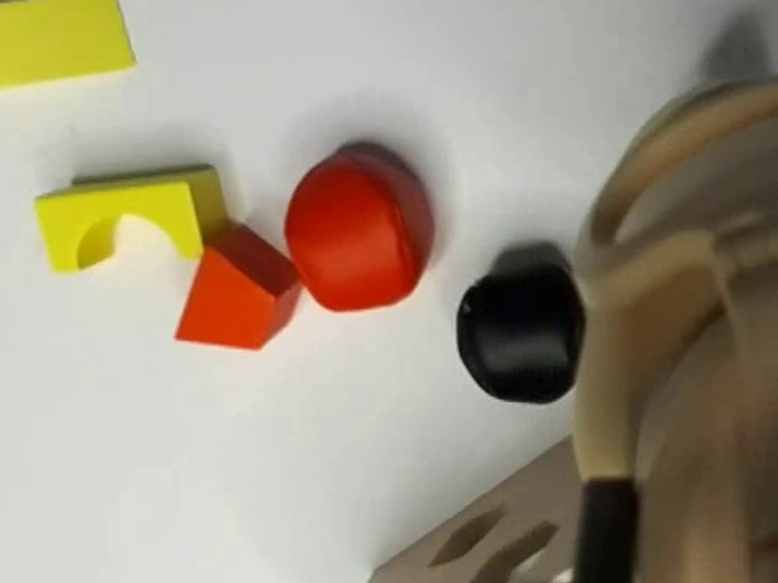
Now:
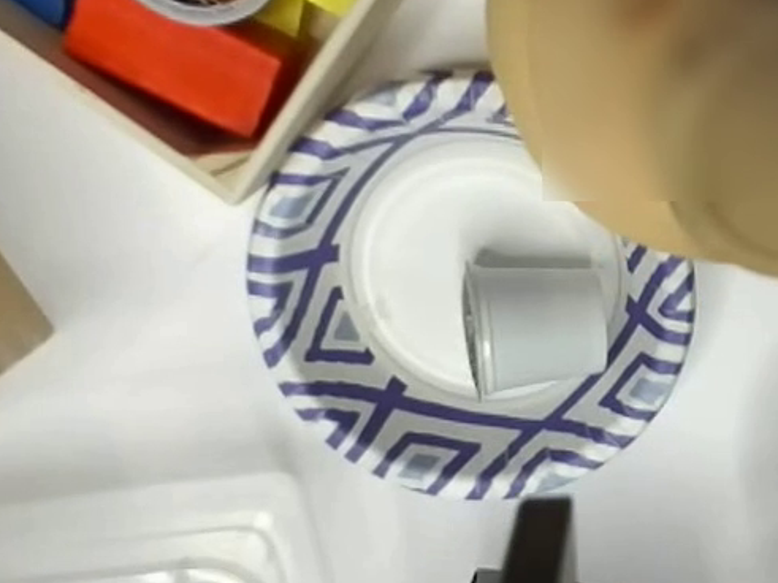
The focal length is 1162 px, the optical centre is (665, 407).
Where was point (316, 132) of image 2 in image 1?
out of view
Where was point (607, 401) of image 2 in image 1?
out of view
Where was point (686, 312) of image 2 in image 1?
out of view
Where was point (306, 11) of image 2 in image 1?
out of view
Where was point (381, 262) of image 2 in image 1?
out of view
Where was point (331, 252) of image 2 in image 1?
out of view
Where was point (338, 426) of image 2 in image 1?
out of view
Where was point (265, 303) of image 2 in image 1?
out of view
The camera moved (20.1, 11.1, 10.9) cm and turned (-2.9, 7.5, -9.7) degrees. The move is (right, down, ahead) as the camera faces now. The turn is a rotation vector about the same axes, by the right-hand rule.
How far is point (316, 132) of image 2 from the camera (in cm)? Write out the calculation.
Match in image 1: out of view, so can't triangulate
Depth by eye ≈ 37.7 cm
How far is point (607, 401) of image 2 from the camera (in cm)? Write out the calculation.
Match in image 1: out of view, so can't triangulate
Depth by eye ≈ 42.3 cm
